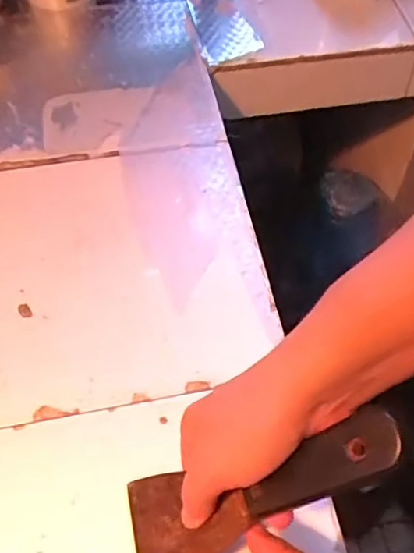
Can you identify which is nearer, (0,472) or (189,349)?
(0,472)

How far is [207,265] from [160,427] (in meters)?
0.145

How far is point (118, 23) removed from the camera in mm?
667

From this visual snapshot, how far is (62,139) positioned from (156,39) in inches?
7.27

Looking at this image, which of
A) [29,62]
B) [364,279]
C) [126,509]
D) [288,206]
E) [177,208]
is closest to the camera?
[364,279]

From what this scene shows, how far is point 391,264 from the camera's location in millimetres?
287

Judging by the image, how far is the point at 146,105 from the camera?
1.938 ft

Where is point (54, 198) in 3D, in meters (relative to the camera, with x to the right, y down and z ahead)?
(-0.139, -0.071, 0.523)

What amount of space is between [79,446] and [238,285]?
0.178m

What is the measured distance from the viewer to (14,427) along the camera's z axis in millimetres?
412

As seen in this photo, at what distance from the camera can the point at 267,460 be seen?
0.966 feet

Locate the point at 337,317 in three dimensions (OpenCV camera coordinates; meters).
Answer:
(0.067, 0.021, 0.290)

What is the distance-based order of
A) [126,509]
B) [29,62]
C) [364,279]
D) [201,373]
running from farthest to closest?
[29,62], [201,373], [126,509], [364,279]

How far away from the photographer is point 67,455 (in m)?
0.400

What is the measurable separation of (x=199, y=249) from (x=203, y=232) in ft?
0.061

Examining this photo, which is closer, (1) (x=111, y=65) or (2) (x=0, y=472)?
(2) (x=0, y=472)

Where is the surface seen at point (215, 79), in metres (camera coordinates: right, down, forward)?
(0.010, -0.218, 0.634)

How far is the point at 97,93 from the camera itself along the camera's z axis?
0.594 m

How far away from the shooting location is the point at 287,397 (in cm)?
29.3

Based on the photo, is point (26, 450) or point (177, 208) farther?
point (177, 208)

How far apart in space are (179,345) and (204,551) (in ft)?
0.523

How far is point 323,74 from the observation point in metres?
0.646

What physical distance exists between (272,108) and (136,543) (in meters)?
0.499
